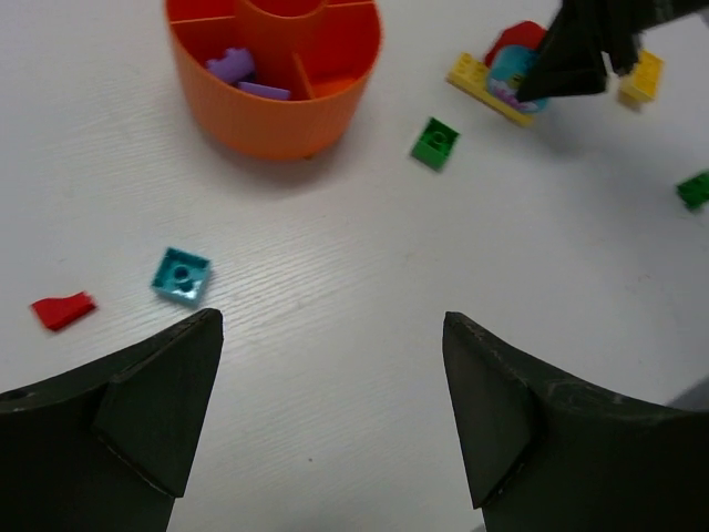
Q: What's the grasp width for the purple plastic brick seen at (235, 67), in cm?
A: About 1.8 centimetres.
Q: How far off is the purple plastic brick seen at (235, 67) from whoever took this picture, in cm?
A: About 28.5 centimetres.
